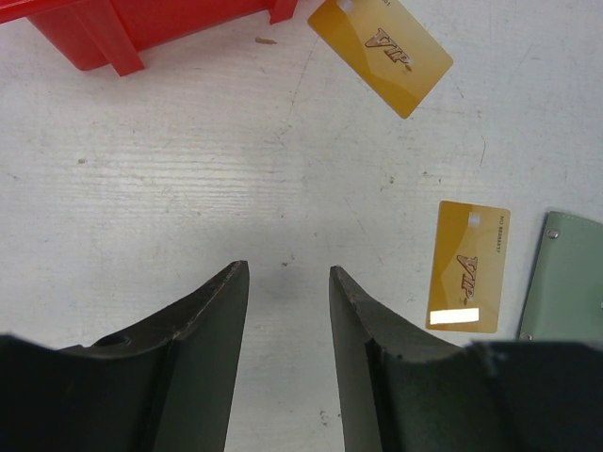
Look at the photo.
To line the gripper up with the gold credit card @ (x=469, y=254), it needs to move 4.6 inches to the right.
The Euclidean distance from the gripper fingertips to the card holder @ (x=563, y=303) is 8.3 inches.
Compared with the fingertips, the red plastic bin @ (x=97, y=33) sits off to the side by 3.2 inches to the left.
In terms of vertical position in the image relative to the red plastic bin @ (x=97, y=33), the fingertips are further down.
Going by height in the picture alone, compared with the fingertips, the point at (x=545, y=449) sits lower.
